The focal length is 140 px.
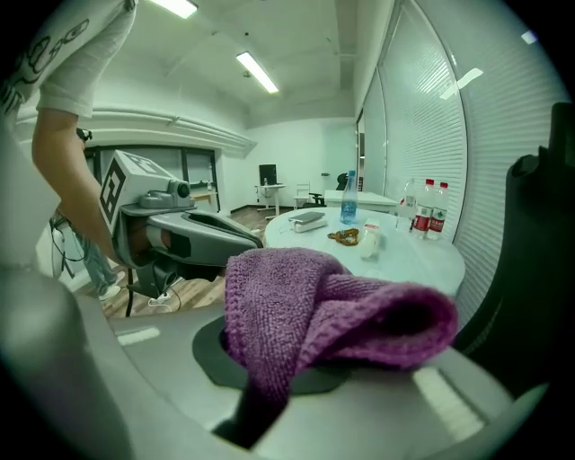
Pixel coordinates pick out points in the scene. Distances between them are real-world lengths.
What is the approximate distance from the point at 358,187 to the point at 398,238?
3056 mm

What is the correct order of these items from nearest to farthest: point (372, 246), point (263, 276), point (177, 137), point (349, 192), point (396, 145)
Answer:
point (263, 276)
point (372, 246)
point (349, 192)
point (396, 145)
point (177, 137)

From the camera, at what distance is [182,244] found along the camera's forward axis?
0.096m

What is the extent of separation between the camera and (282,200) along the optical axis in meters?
4.013

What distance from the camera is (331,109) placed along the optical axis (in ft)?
9.022

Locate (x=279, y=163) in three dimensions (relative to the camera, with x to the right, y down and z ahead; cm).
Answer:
(-15.5, -179.0, 366.4)

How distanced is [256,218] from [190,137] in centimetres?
242.8

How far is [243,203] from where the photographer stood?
14.047ft

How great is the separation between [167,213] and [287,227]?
45.9cm

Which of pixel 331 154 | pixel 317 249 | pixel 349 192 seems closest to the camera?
pixel 317 249

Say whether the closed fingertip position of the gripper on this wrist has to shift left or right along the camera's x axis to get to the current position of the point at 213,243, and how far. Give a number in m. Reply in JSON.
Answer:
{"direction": "left", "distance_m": 0.052}

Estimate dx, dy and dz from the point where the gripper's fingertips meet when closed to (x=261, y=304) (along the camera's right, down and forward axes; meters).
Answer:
(-0.003, -0.019, -0.053)

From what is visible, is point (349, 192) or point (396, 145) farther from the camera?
point (396, 145)

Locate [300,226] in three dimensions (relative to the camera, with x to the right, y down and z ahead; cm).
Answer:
(5.6, 0.4, 49.5)

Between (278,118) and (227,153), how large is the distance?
1753mm

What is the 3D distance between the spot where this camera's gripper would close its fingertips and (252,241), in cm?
4.8

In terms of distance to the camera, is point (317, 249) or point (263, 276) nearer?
point (263, 276)

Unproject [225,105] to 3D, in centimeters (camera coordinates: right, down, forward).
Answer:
(-153.5, -311.4, 265.2)

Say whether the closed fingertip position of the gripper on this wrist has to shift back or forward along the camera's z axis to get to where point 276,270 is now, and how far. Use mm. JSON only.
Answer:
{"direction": "back", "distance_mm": 42}

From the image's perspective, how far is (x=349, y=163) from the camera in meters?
3.056

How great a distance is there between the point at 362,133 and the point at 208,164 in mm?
3963

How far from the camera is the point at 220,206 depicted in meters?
3.691

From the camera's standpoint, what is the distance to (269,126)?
133.51 inches

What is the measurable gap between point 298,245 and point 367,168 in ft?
7.916

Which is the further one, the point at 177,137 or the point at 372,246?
the point at 177,137

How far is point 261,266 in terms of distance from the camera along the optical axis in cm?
6.7

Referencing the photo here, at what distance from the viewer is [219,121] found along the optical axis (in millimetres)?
2657
